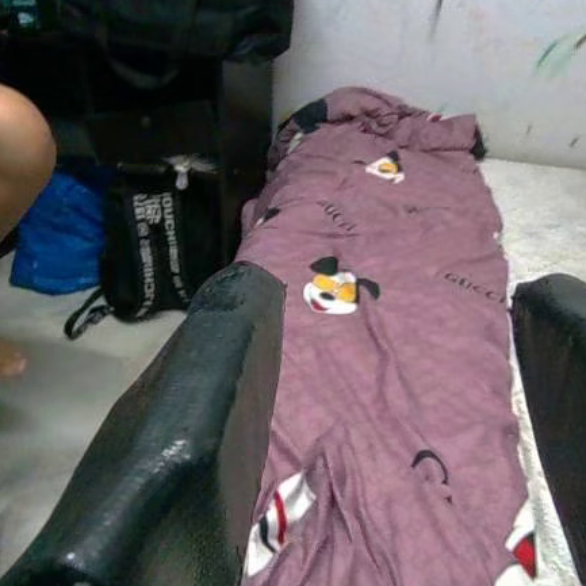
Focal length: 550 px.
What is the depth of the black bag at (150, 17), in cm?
103.6
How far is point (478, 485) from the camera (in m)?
0.529
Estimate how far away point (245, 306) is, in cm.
7.8
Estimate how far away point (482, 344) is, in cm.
73.4
